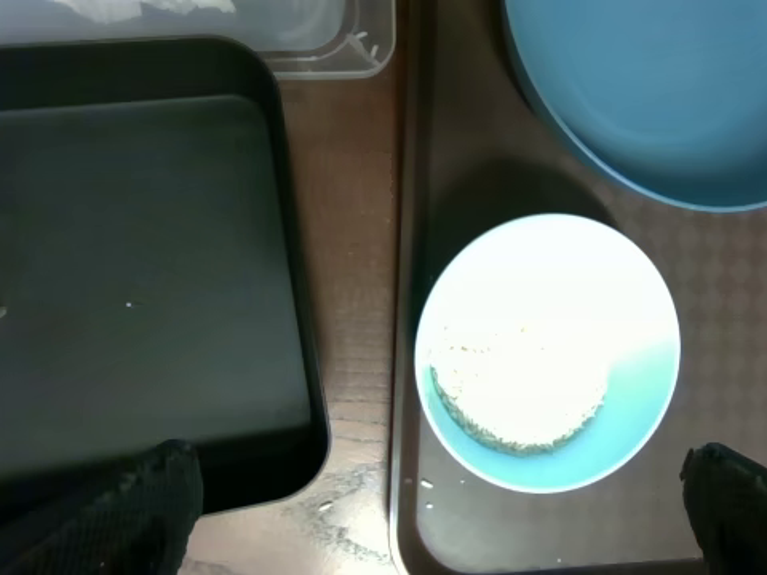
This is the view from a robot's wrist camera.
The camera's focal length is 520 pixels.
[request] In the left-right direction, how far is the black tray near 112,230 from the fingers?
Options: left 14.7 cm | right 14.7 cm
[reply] left 14.7 cm
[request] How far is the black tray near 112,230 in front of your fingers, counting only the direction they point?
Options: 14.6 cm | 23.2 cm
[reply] 14.6 cm
